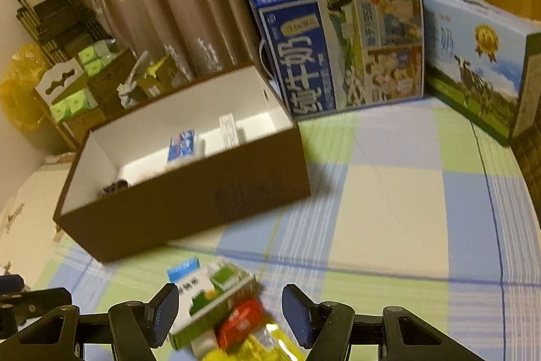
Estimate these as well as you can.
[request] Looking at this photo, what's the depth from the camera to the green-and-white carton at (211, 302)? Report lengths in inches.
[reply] The green-and-white carton at (211, 302) sits about 11 in away.
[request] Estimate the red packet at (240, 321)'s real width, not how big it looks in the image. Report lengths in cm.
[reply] My estimate is 3 cm.
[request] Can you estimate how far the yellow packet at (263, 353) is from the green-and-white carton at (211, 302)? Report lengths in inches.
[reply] They're about 3 in apart.
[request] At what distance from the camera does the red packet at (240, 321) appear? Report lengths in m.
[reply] I'd say 0.28 m.
